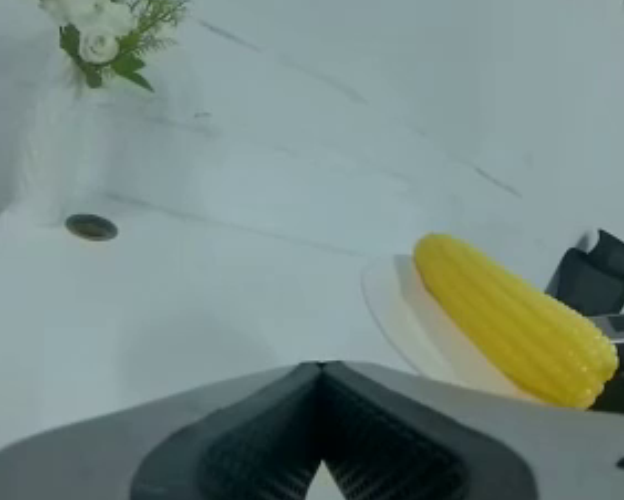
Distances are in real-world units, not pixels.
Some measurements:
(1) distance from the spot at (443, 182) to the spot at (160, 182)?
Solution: Approximately 66.5 cm
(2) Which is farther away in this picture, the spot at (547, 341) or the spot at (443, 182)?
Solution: The spot at (443, 182)
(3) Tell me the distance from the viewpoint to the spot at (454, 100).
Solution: Approximately 70.8 cm
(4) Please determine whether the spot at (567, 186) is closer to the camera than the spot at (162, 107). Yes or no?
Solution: No
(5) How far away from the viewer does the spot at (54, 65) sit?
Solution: Approximately 28.2 cm
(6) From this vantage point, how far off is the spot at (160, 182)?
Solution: Approximately 53.5 cm
